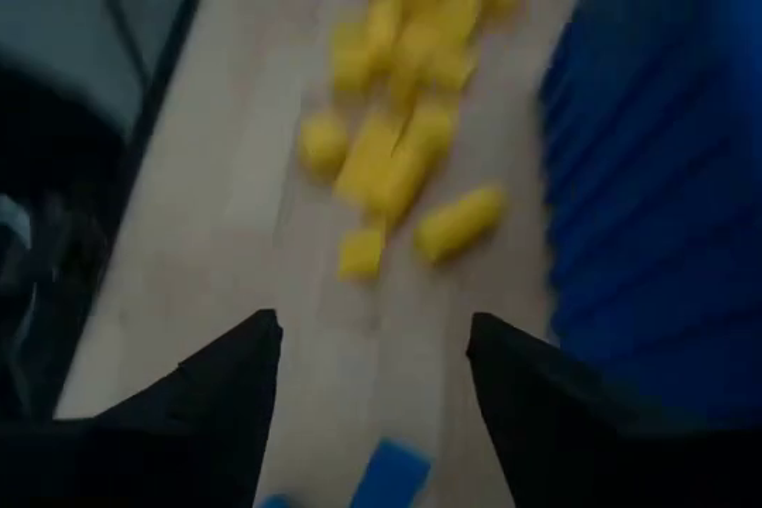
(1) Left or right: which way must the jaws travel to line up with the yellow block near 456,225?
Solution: Hmm, right.
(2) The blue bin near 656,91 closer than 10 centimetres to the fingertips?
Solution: no
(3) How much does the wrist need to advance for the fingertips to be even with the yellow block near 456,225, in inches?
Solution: 8.0 inches forward.
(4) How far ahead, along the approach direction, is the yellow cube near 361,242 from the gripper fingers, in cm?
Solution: I'd say 20.3 centimetres.
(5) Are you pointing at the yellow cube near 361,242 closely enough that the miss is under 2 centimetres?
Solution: no
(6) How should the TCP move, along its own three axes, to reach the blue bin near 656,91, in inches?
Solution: The hand-frame displacement from the fingertips to the blue bin near 656,91 is 5.3 inches right, 2.1 inches up and 4.6 inches forward.
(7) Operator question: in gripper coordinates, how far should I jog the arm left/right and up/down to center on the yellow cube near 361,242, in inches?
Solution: To center the yellow cube near 361,242 on the tool axis, the gripper moves 0.5 inches right and 1.8 inches down.
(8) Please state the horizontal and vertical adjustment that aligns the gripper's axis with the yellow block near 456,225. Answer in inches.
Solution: Move the gripper 3.0 inches right and 1.3 inches down.
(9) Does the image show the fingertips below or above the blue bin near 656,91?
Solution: The fingertips appear below the blue bin near 656,91 in the image.
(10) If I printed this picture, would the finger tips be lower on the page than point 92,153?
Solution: Yes.
